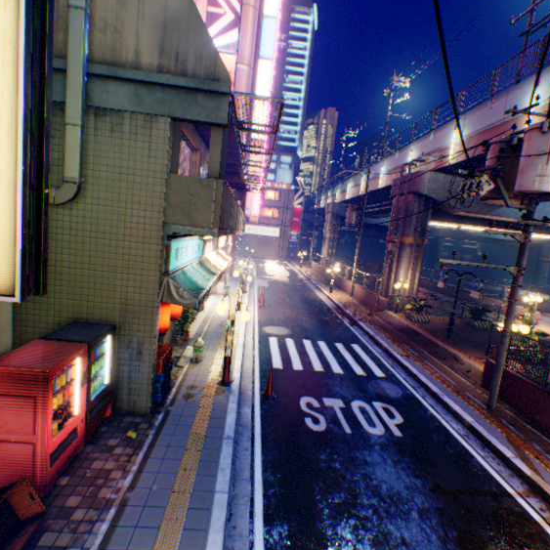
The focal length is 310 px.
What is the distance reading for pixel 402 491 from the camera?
609 cm

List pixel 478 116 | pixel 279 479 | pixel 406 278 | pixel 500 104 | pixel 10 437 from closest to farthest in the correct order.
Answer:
pixel 10 437, pixel 279 479, pixel 500 104, pixel 478 116, pixel 406 278

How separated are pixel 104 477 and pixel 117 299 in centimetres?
330

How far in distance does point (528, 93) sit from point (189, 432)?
17.4 metres

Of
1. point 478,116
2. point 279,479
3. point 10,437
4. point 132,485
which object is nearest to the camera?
point 10,437

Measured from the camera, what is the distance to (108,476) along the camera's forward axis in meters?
5.42

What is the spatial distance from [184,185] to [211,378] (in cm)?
556

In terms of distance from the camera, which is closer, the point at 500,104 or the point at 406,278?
the point at 500,104

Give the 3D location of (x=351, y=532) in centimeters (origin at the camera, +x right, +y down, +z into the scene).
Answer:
(123, 416, 511)

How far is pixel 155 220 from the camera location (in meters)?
6.64

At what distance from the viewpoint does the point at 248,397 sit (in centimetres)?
881

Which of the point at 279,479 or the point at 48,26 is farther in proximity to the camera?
the point at 279,479

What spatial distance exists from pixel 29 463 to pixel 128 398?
95.3 inches

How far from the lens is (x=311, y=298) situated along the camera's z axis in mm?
23839

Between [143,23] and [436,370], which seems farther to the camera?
[436,370]

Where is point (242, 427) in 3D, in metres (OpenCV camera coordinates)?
(-0.76, 3.60, 7.44)

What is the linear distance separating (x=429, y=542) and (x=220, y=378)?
5.94m

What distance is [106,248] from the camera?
21.8 feet

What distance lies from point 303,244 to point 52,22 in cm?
6624

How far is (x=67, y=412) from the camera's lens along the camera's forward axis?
540 cm

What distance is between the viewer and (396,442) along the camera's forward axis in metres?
7.59

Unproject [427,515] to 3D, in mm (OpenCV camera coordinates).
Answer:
(2701, 4257, 5620)

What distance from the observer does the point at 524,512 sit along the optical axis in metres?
5.94
